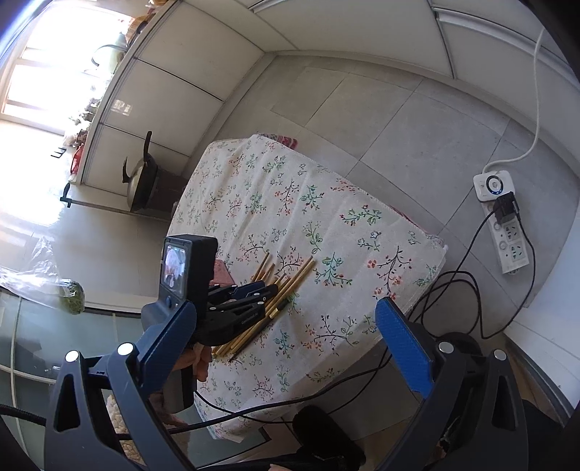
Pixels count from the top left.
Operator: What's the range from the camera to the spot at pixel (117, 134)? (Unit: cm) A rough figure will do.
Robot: 89 centimeters or so.
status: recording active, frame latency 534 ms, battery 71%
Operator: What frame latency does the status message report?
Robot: 534 ms
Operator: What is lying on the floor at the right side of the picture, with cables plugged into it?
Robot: A white power strip
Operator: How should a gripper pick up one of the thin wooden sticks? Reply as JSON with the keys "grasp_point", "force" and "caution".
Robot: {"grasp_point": "near the middle, with the jaws closing across the stick", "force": "light", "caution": "avoid catching the cloth or the neighbouring sticks"}
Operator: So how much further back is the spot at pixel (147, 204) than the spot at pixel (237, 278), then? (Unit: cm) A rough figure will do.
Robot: Around 62 centimeters, I think.
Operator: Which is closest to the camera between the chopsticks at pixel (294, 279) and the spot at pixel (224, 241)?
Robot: The chopsticks at pixel (294, 279), I think.
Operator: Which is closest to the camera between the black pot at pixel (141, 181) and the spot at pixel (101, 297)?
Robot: The spot at pixel (101, 297), by the look of it.
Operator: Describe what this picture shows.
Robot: Seen at a tilt, a kitchen has a table covered in a floral cloth with several thin wooden sticks on it, a black and blue gripper device reaching over it, and cables running across a grey tiled floor.
